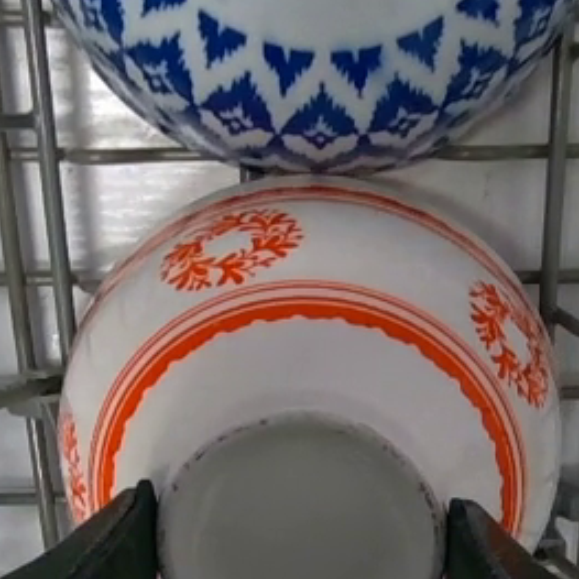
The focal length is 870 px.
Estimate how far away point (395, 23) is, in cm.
13.8
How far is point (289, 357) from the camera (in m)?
0.13
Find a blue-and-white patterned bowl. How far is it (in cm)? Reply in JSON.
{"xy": [304, 23], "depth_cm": 13.7}
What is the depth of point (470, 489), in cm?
14.4
